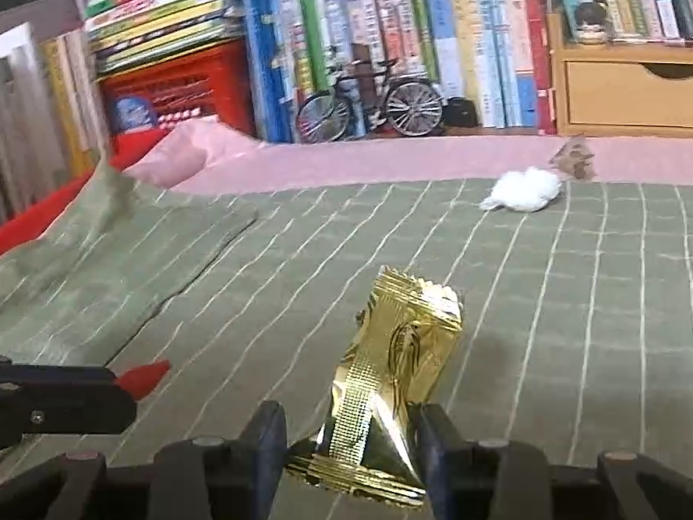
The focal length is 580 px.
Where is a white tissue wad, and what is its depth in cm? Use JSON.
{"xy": [520, 192], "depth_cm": 40.3}
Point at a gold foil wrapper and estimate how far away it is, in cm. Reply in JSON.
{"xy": [394, 361], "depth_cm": 14.3}
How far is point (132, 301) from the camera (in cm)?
39.6
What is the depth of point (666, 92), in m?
0.501
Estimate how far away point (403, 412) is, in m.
0.135
